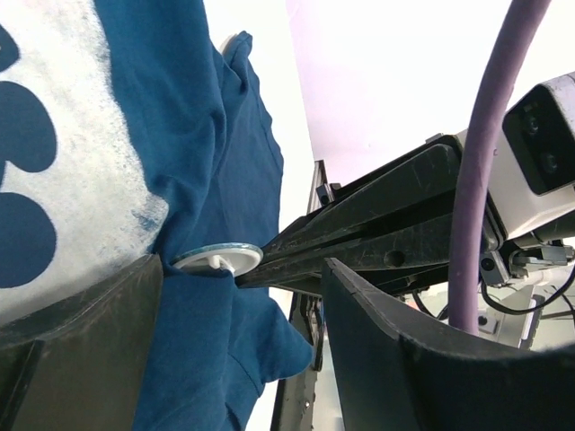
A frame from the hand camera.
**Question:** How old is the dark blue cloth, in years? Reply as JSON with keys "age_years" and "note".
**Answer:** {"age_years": null, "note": "can't tell the cloth's age from a photo"}

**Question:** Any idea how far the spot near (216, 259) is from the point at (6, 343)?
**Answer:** 10.7 cm

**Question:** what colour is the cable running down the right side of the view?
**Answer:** Dull purple

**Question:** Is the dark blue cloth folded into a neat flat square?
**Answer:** No, it's bunched up.

